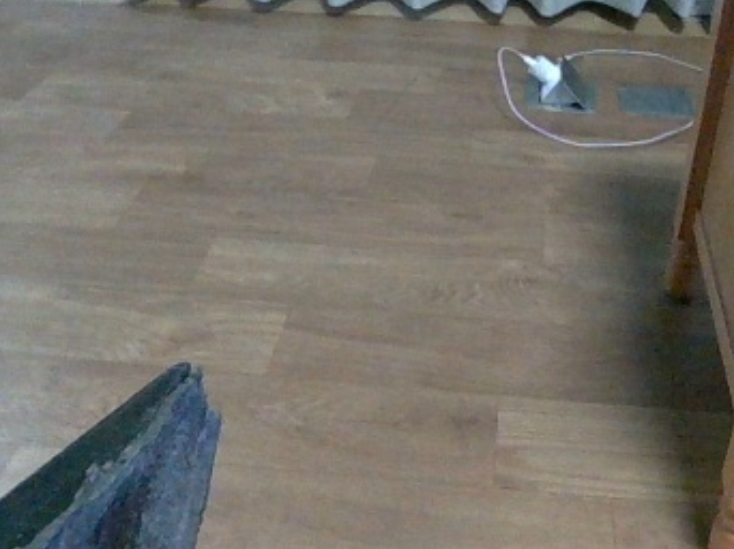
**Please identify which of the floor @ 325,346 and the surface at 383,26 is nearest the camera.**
the floor @ 325,346

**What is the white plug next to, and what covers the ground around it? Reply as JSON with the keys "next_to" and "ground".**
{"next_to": "a raised metal floor outlet cover", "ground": "wood-look flooring"}

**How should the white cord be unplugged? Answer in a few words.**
Grip the plug, not the cord.

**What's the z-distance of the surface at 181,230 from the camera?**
about 1132 mm

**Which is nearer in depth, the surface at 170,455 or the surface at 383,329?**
the surface at 170,455

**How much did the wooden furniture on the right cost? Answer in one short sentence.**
The photo can't show what it cost.

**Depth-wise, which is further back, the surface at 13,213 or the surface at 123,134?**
the surface at 123,134

